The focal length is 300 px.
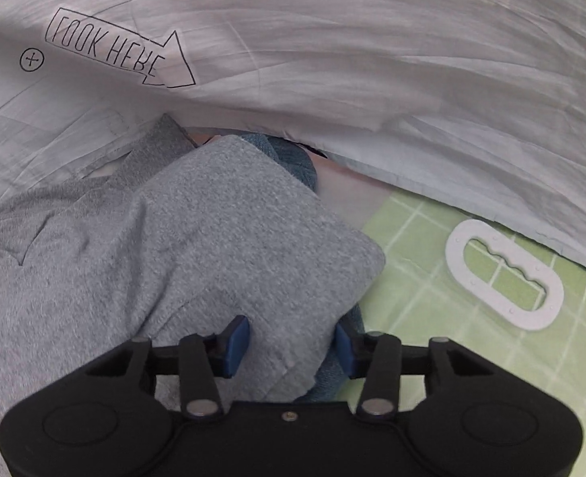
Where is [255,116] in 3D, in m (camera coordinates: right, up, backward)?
(-0.028, 0.094, -0.216)

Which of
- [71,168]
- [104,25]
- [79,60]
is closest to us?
[104,25]

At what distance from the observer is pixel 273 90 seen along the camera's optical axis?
199 mm

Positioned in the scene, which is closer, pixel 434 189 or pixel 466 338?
pixel 466 338

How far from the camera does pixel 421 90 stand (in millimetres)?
176

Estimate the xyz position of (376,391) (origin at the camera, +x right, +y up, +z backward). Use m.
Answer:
(0.019, -0.035, -0.060)

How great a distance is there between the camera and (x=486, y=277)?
0.170m

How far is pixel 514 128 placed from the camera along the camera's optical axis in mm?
160

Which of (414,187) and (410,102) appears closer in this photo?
(410,102)

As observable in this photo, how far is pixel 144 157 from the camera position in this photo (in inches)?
9.69

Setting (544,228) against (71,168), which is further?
(71,168)

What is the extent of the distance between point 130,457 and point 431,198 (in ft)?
0.780

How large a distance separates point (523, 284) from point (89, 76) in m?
0.371

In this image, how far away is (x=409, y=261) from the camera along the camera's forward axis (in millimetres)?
195

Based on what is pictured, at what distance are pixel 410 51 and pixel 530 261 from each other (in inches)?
6.52

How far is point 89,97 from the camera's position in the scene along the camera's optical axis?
0.203 meters

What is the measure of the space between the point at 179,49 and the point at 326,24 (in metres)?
0.103

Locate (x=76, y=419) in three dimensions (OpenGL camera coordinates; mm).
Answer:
(-44, -36, -41)

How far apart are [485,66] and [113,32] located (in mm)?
256

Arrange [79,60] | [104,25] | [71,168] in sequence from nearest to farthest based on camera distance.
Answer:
1. [104,25]
2. [79,60]
3. [71,168]

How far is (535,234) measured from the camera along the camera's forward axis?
17.1 centimetres

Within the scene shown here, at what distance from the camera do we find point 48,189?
8.66 inches
